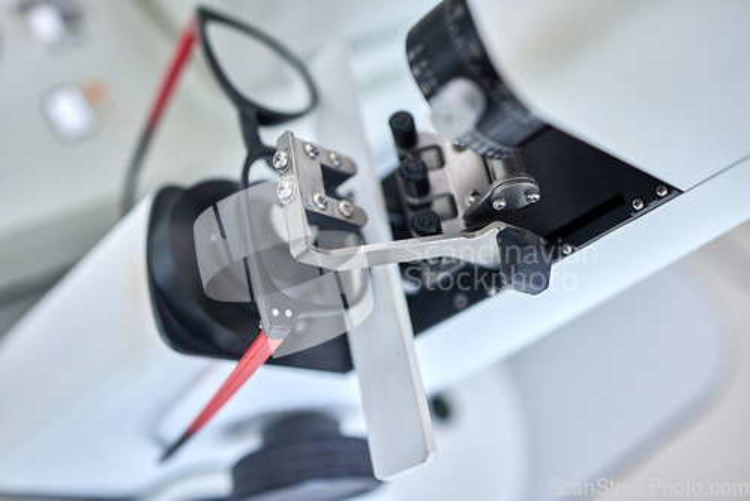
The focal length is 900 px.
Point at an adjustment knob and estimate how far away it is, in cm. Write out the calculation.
Pixel: (458, 107)
Edge pixels: (441, 134), (473, 81)
Span in pixels = sqrt((473 - 441)^2 + (134 - 81)^2) = 62 px
Physical span: about 2.5 cm
Distance = focal length * physical span / span in pixels = 900 * 2.5 / 62 = 36.3 cm
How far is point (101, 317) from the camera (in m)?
0.50
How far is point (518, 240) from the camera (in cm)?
40.4
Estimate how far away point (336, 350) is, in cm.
47.8
